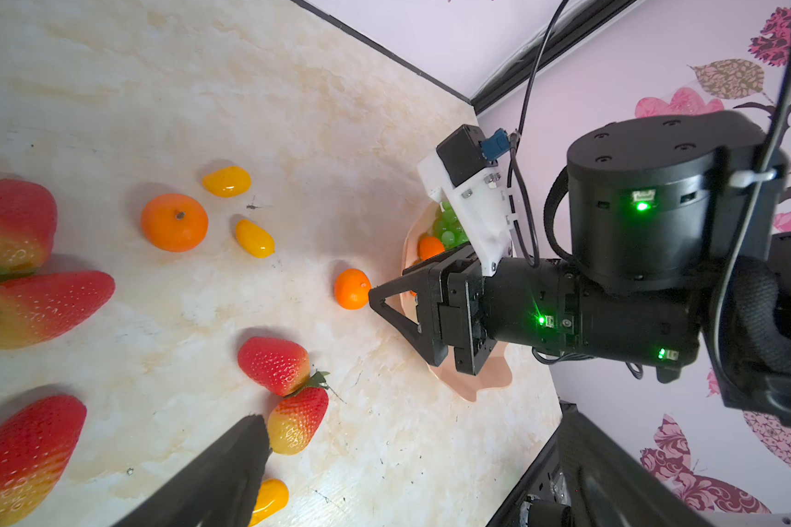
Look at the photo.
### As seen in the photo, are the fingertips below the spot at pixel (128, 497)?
no

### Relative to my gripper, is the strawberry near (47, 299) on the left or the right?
left

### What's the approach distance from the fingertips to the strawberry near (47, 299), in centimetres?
8.1cm

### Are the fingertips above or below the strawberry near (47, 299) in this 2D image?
below

